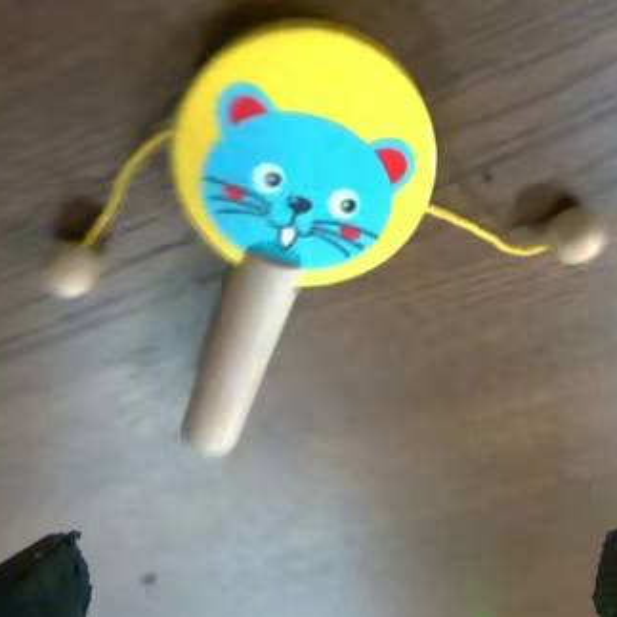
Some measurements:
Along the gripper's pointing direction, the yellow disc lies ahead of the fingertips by 5.0 centimeters.
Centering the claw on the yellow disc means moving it 0.8 centimeters left and 5.2 centimeters up.
